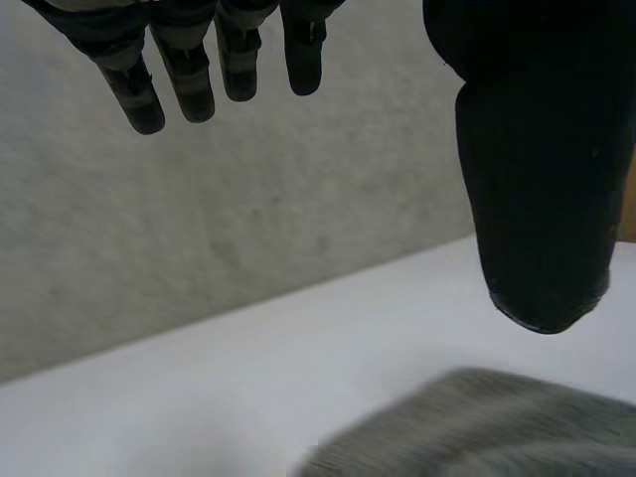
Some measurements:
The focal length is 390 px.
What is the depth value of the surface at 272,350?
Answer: about 49.9 centimetres
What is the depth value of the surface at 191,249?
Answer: about 61.5 centimetres
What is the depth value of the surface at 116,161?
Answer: about 55.4 centimetres
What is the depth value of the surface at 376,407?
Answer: about 35.6 centimetres
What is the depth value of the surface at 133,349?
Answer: about 56.4 centimetres
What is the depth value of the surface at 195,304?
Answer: about 62.6 centimetres
